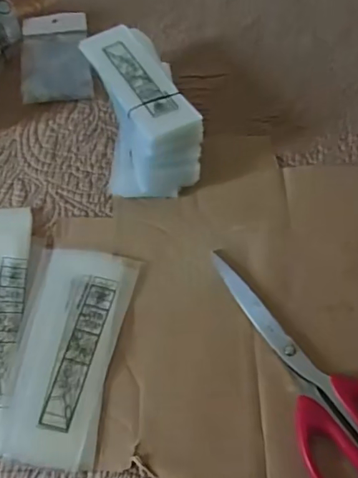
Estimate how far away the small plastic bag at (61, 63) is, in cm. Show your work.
Edge pixels: (58, 13), (58, 100)
Actual size: about 9.2 cm
Apparent size = 100 - 13 = 87 px
Focal length: about 480 px
Depth = focal length * actual size / apparent size = 480 * 9.2 / 87 = 50.8 cm
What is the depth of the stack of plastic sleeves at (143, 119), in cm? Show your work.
Edge pixels: (124, 24), (161, 197)
Actual size: about 16.0 cm
Apparent size = sqrt((161 - 124)^2 + (197 - 24)^2) = 177 px
Depth = focal length * actual size / apparent size = 480 * 16.0 / 177 = 43.4 cm
